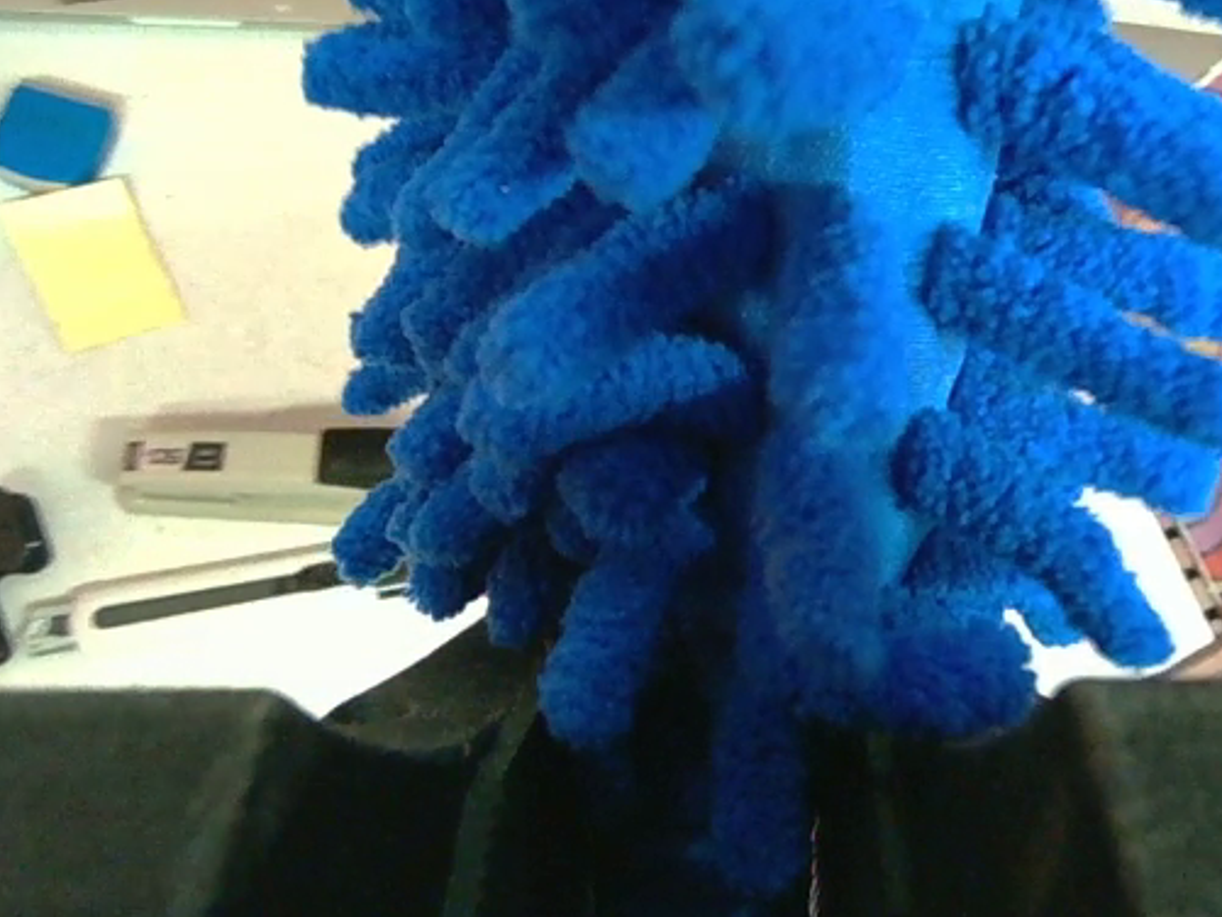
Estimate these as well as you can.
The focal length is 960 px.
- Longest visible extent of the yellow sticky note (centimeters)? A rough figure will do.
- ~8 cm
